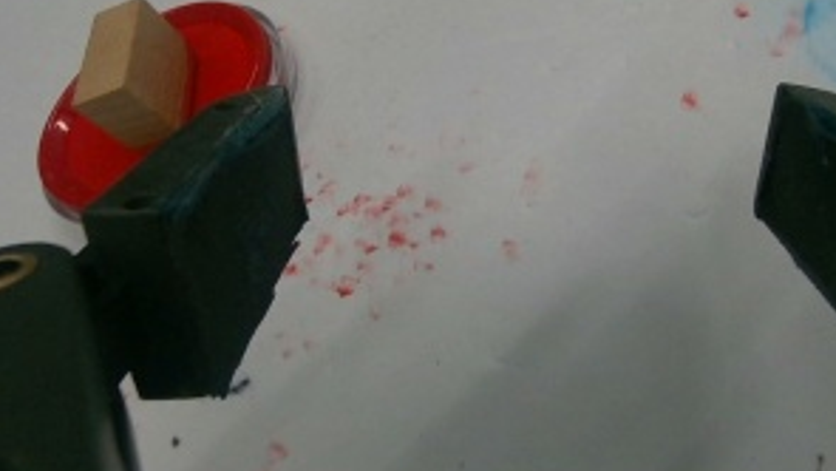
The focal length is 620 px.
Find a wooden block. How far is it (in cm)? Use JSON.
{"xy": [134, 75], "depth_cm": 15.2}
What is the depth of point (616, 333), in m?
0.120
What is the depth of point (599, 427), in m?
0.112
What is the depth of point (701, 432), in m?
0.107
